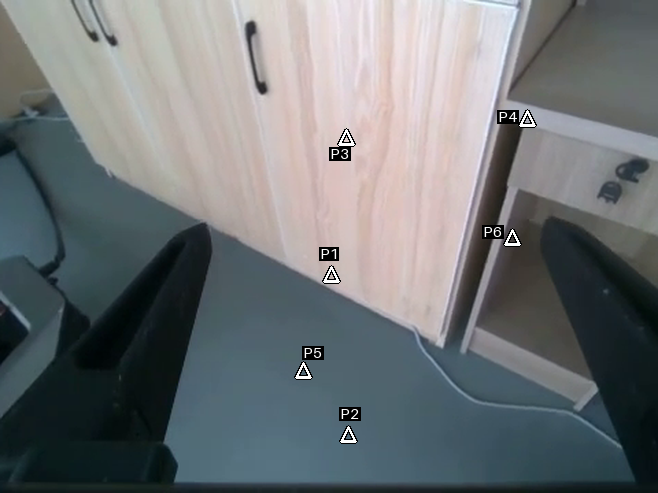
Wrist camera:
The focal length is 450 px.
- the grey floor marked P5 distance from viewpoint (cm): 102.4
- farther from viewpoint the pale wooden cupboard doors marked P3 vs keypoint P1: keypoint P1
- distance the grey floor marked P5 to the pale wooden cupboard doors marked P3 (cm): 55.2
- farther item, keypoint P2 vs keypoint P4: keypoint P2
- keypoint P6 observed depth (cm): 82.6
